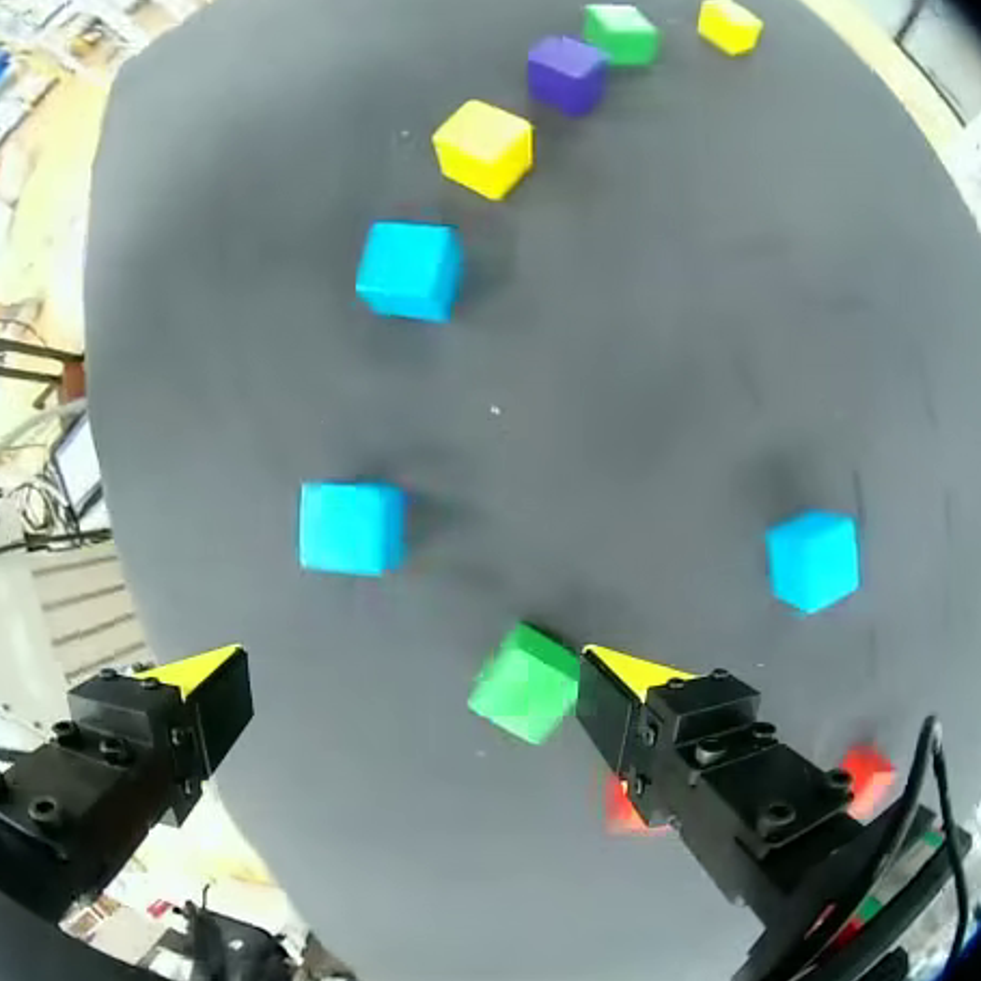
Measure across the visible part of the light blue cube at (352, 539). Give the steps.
Real span ≈ 3.1 cm
Edges: (352, 484), (352, 574)
Span in pixels = 574 − 484 = 90 px
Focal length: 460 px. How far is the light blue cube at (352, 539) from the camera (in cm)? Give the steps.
Distance = focal length × real span / span in pixels = 460 × 3.1 / 90 = 15.8 cm
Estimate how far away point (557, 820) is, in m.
0.18
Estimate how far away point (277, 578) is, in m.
0.20
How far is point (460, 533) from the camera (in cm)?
17.9
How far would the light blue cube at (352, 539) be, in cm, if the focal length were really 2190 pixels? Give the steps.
Distance = focal length × real span / span in pixels = 2190 × 3.1 / 90 = 75.4 cm
